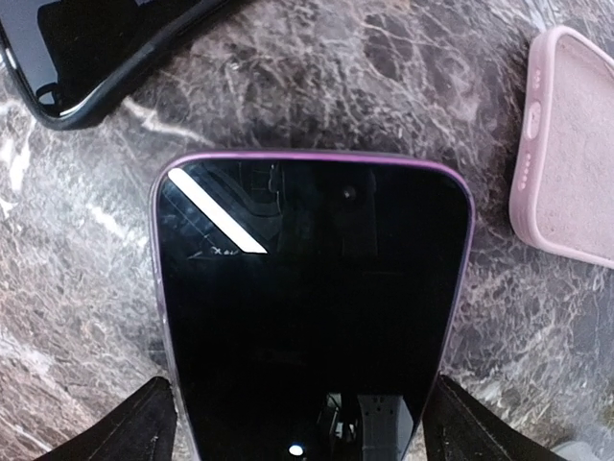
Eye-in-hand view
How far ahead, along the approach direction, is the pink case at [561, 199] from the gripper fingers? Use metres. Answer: 0.022 metres more.
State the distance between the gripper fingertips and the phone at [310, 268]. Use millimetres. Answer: It's 49 millimetres.
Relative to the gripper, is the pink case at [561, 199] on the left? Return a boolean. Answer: False
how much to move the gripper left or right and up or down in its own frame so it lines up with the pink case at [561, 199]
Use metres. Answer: The gripper should go 0.090 metres to the right and 0.059 metres up.
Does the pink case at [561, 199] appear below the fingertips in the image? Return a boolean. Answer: False.
